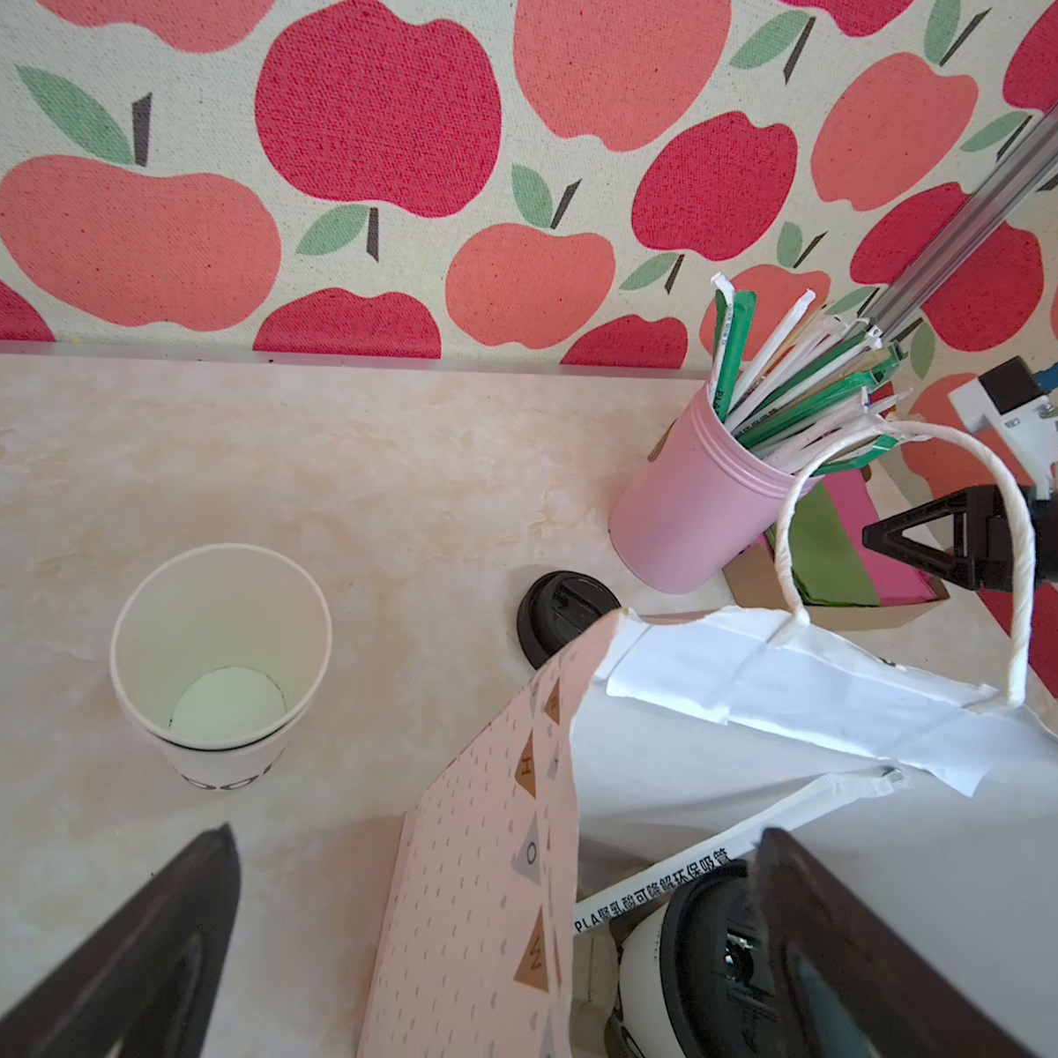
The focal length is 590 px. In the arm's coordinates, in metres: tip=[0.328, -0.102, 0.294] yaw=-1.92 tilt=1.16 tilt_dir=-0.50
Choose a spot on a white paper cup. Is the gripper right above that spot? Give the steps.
White paper cup: pixel (220, 633)
Spot straight below the gripper: (316, 969)
Error right in the picture ≈ -0.081 m
Error up in the picture ≈ 0.135 m
Picture right, in the arm's axes = (cos(yaw), sin(yaw)) = (cos(-1.92), sin(-1.92)) = (-0.342, -0.940)
Picture up, in the arm's axes = (-sin(yaw), cos(yaw)) = (0.940, -0.342)
Move = error right × picture right + error up × picture up = -0.081 × (-0.342, -0.940) + 0.135 × (0.940, -0.342) = (0.155, 0.030) m
Target = tip + move = (0.328, -0.102) + (0.155, 0.030) = (0.483, -0.072) m
Distance to move = √(0.155² + 0.030²) = 0.158 m
Lined up (within 0.02 m)? 0.158 ≥ 0.02, so no
